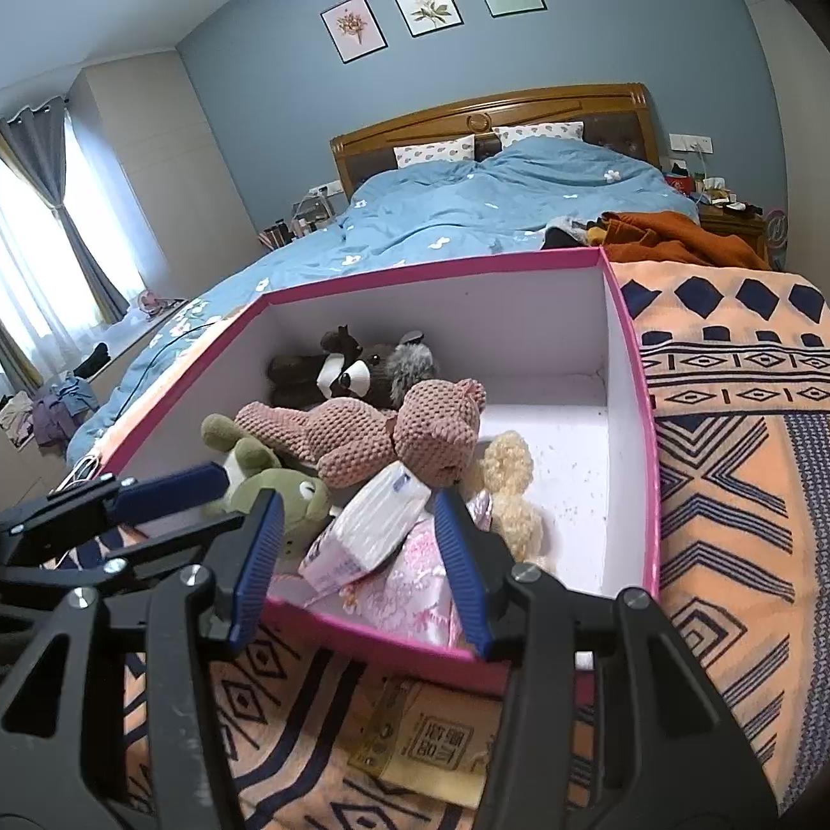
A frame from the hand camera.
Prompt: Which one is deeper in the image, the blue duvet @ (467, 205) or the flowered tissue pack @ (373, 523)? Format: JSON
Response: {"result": "blue duvet"}

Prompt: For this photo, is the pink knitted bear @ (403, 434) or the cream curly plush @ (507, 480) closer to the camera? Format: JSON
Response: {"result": "cream curly plush"}

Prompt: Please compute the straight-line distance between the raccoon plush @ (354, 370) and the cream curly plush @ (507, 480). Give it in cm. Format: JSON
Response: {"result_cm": 14.7}

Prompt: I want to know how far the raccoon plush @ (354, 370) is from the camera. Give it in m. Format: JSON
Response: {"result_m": 0.291}

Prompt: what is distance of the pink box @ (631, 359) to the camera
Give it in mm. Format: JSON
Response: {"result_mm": 137}

